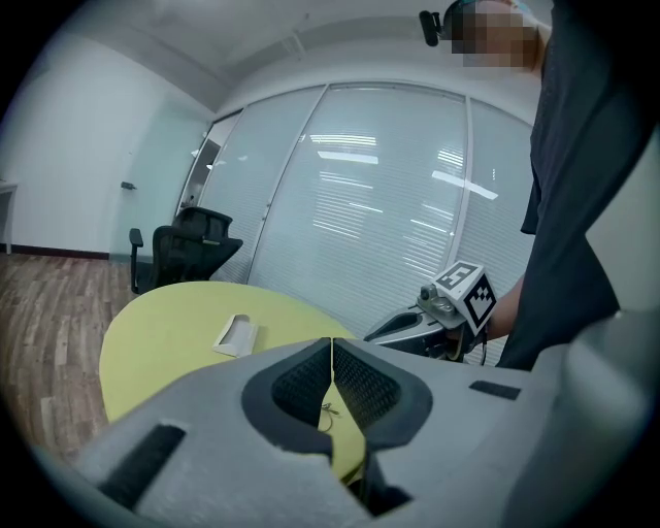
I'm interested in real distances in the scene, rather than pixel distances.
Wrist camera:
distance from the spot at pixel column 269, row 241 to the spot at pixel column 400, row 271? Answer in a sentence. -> The Euclidean distance from the spot at pixel column 269, row 241 to the spot at pixel column 400, row 271 measures 81 centimeters.
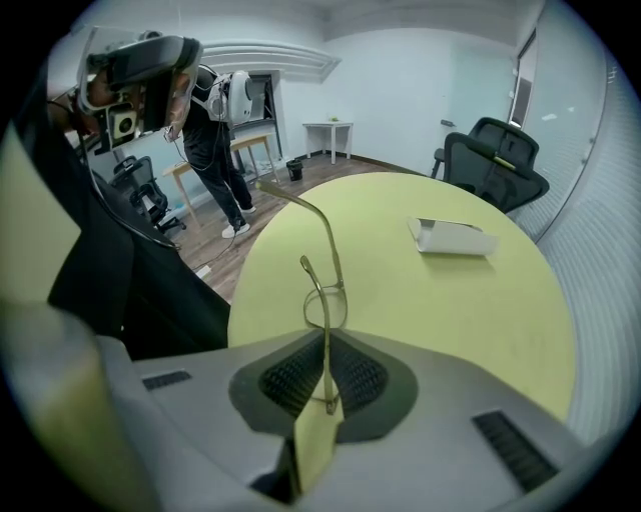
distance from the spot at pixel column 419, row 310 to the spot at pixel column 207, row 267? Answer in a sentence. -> The Euclidean distance from the spot at pixel column 419, row 310 to the spot at pixel column 207, row 267 measures 146 centimeters.
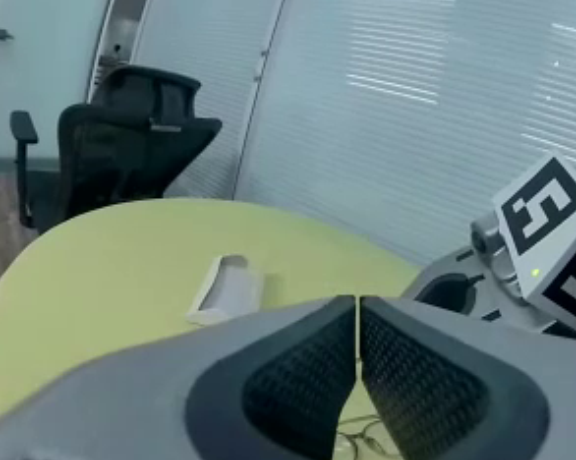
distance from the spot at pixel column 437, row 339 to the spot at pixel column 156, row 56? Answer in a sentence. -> The Euclidean distance from the spot at pixel column 437, row 339 to the spot at pixel column 156, row 56 measures 184 centimeters.
